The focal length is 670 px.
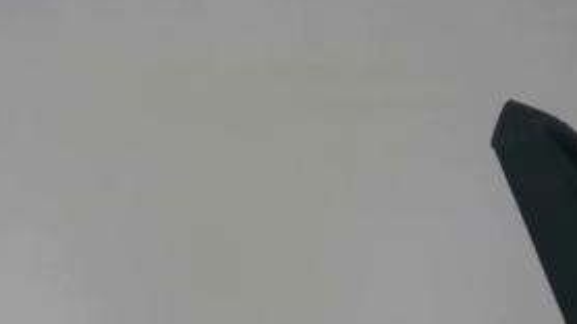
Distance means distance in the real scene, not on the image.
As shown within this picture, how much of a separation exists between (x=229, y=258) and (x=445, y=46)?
202 millimetres

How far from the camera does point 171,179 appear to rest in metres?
0.308

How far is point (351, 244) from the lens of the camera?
11.44 inches

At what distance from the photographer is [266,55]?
0.387 meters

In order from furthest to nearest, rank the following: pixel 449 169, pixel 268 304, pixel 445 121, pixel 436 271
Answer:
pixel 445 121
pixel 449 169
pixel 436 271
pixel 268 304

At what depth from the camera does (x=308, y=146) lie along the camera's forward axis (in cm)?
33.3

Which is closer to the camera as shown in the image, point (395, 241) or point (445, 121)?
point (395, 241)

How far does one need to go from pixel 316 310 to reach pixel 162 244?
0.069 m

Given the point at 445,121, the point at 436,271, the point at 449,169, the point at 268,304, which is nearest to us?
the point at 268,304

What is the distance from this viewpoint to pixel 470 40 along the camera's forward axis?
0.412m

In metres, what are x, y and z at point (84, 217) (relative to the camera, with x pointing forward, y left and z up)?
(0.287, 0.090, -0.024)

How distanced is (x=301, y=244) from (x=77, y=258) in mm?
94

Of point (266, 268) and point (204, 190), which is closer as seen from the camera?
point (266, 268)

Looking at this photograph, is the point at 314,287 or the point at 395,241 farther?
the point at 395,241

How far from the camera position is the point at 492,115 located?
1.190 ft

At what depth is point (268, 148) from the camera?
330mm

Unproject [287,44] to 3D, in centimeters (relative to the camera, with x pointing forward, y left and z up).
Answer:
(39.7, 0.2, 6.9)

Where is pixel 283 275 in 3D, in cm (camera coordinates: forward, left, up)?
(27.5, 0.3, -4.6)

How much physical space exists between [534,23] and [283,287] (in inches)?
10.06

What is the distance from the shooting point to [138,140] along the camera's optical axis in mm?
325

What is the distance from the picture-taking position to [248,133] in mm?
336

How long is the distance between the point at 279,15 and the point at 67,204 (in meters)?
0.192

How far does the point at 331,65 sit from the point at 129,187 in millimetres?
142
